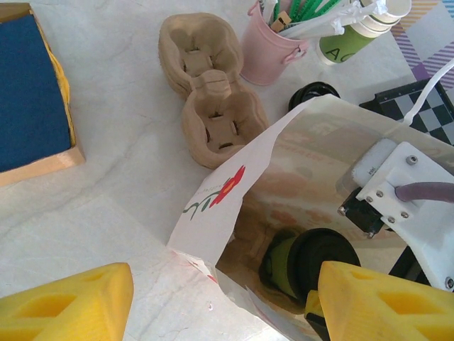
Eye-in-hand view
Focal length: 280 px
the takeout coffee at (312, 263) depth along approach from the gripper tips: 148mm.
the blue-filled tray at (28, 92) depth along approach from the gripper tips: 282mm.
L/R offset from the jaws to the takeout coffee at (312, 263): Right by 92mm.
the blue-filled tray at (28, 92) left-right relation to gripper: Left.
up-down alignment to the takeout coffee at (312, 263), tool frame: Down by 139mm.
